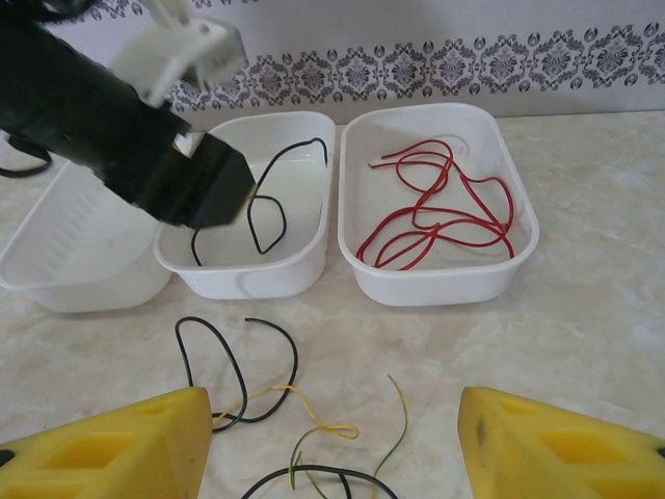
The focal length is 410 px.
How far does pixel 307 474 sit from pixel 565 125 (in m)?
0.50

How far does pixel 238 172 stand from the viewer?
10.78 inches

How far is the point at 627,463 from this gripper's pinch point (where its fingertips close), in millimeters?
55

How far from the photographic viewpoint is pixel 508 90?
0.52 m

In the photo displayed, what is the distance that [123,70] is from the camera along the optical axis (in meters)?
0.24

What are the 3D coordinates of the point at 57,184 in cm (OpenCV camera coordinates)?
(-32.2, -8.1, 47.3)

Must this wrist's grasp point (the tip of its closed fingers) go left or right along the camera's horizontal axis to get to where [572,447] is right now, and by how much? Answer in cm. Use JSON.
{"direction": "right", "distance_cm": 4.2}

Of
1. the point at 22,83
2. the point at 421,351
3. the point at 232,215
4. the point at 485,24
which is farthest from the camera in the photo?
the point at 485,24

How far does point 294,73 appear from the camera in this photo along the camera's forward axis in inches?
21.24

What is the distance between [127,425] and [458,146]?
47.9 centimetres

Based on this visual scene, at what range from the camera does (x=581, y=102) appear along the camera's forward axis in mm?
513

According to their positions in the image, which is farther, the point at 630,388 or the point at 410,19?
the point at 410,19

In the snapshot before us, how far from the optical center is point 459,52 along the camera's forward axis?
490mm

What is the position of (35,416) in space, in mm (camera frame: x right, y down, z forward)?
(-257, 141, 350)

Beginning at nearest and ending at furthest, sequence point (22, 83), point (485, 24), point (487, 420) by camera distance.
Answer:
1. point (487, 420)
2. point (22, 83)
3. point (485, 24)

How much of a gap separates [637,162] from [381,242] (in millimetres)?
303

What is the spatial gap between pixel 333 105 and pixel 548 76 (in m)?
0.27

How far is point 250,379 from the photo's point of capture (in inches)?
13.57

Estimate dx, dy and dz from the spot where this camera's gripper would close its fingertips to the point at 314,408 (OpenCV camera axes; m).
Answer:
(-0.015, 0.086, 0.228)

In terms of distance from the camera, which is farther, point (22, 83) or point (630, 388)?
point (630, 388)

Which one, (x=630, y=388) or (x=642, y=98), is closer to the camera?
(x=630, y=388)

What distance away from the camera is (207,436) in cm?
9.1

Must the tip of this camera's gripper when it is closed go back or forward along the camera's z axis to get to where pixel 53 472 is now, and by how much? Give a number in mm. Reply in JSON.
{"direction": "back", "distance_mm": 35}

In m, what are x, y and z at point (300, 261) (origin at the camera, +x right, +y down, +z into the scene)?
(-0.027, 0.006, 0.346)

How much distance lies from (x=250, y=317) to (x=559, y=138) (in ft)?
1.38

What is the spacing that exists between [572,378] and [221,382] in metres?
0.28

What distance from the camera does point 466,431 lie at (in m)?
0.09
